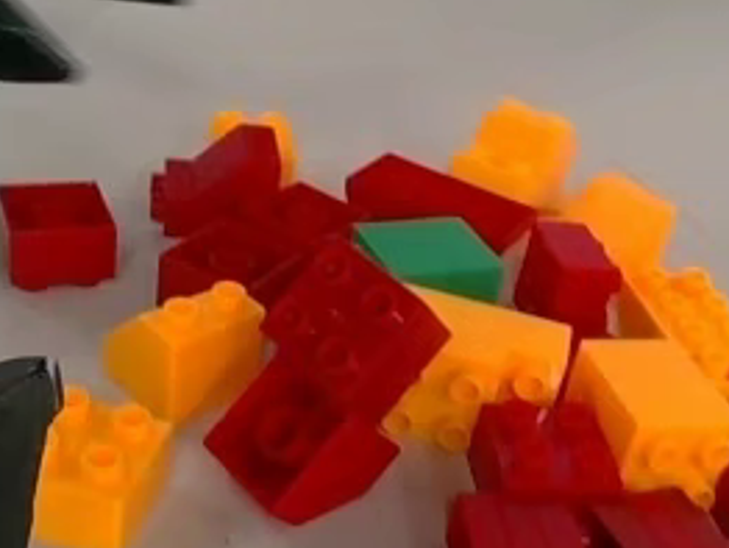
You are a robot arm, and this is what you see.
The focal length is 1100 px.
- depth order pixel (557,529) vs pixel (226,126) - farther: Pixel (226,126)
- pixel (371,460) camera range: 274 mm
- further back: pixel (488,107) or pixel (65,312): Pixel (488,107)
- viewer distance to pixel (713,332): 337 mm
